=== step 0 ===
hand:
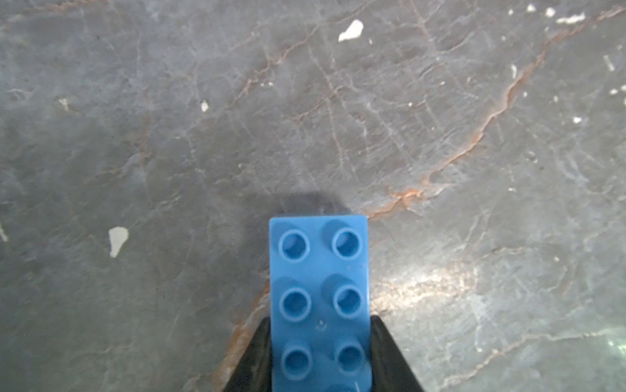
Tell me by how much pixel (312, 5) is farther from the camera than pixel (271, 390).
0.8 inches
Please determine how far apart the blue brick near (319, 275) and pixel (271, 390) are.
1.4 inches
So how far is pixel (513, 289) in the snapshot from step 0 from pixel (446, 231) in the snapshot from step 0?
1.5 inches
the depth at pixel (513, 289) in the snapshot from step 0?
4.2 inches
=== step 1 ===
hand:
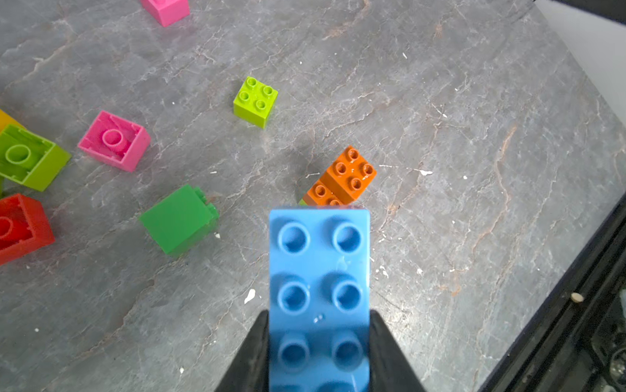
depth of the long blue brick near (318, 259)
3.2 inches
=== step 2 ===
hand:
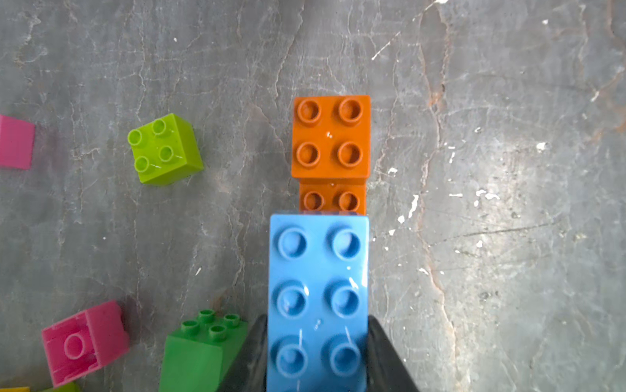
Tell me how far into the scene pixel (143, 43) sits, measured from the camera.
7.2 inches
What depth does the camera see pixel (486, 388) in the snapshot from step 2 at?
5.6 inches
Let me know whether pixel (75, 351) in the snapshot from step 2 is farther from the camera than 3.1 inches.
Yes
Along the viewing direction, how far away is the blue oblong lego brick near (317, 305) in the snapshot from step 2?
3.1 inches
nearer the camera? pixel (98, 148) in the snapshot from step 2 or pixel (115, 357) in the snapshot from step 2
Pixel (115, 357) in the snapshot from step 2
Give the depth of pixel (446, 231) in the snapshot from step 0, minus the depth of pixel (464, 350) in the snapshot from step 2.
-1.6 inches
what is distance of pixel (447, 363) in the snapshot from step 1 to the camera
9.6 inches
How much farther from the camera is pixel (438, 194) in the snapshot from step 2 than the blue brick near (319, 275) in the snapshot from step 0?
2.7 inches
